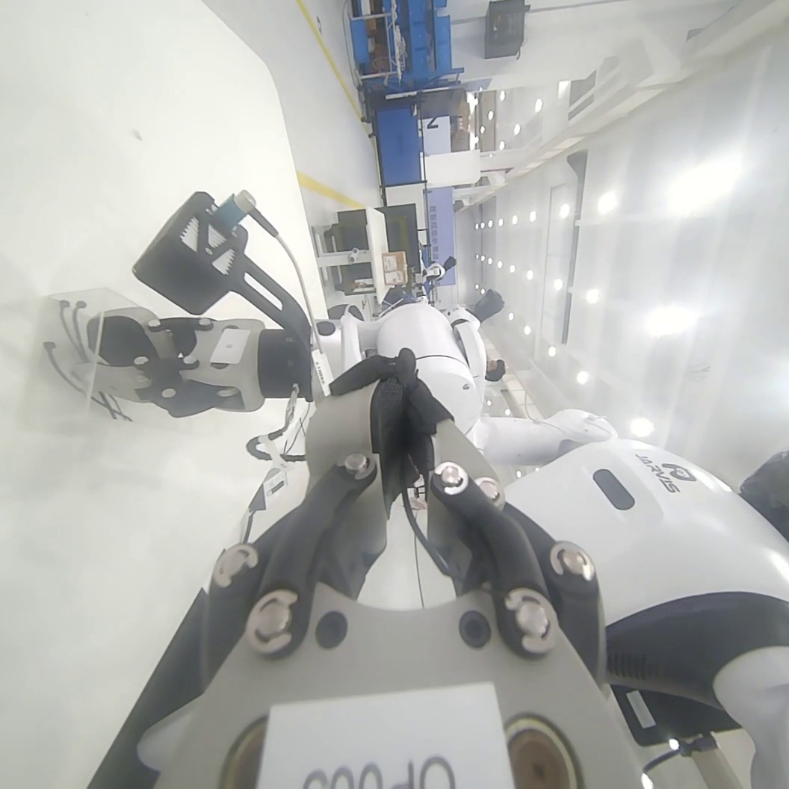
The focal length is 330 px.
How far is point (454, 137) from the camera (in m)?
5.647
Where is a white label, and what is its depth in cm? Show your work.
Location: (441, 738)
Edge pixels: (266, 735), (503, 735)
Size in the image = 503 − 266 = 237 px
Physical size ≈ 3.3 cm
Distance = focal length × physical size ÷ size in the image = 330 × 3.3 ÷ 237 = 4.6 cm
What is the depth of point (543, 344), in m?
6.562
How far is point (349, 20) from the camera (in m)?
4.193
